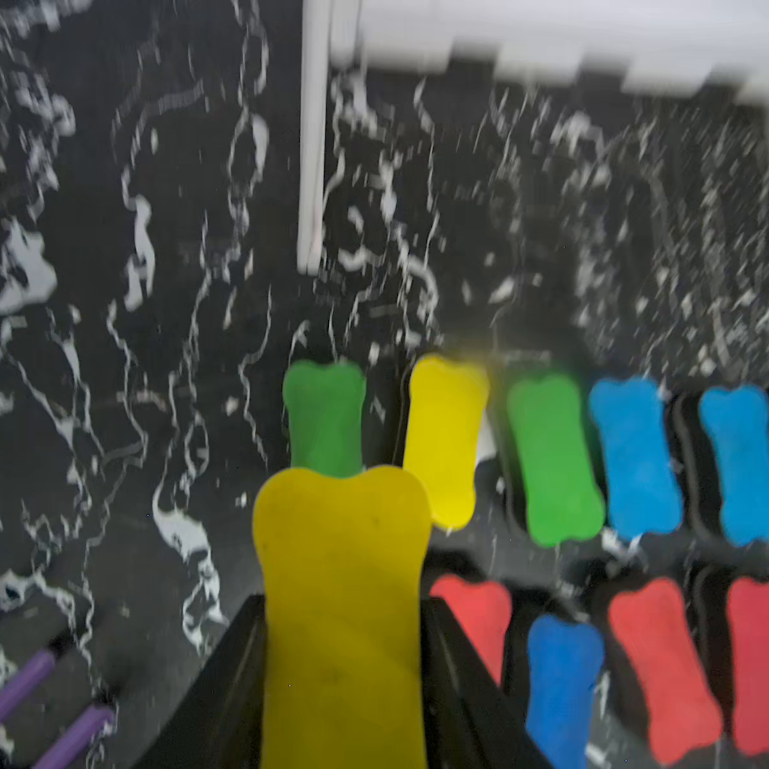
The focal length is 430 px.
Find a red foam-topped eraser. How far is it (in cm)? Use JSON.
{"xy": [646, 618], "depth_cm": 19.7}
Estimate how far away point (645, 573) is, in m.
0.22
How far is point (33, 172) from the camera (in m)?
0.21
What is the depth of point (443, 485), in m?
0.20
